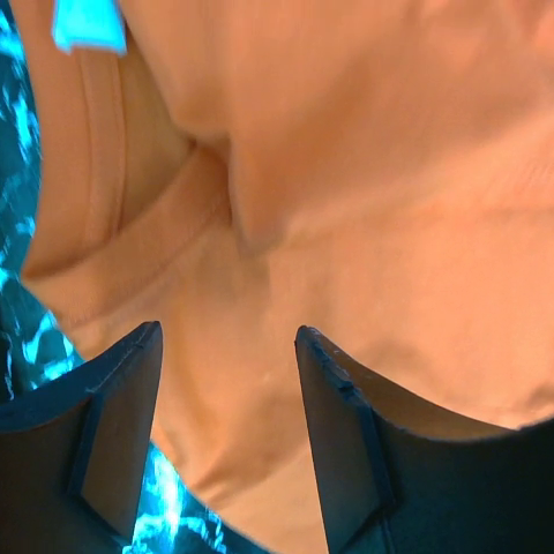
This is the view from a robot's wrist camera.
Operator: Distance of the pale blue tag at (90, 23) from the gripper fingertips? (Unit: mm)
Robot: about 103 mm
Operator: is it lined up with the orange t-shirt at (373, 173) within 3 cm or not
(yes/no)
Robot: no
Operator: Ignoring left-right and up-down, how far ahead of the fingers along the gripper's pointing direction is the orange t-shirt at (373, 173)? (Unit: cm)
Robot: about 5.3 cm
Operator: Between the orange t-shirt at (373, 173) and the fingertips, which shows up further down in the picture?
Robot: the fingertips
